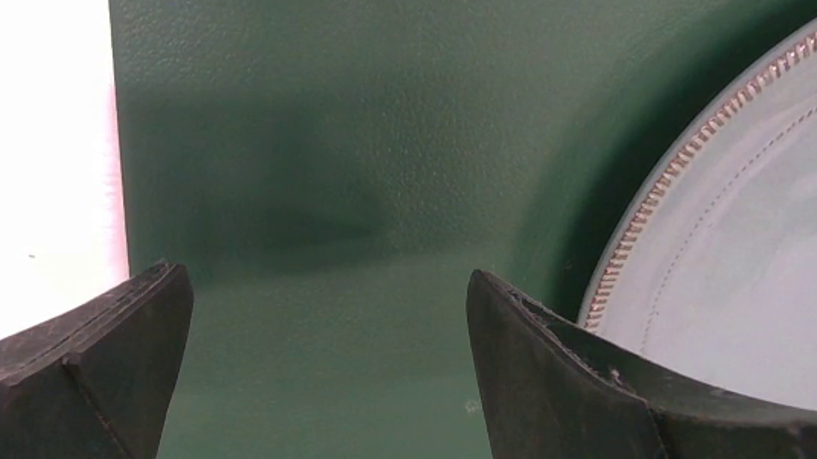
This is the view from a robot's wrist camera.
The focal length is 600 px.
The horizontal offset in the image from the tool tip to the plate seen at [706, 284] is 4.7 inches right.
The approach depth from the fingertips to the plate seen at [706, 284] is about 0.8 inches.
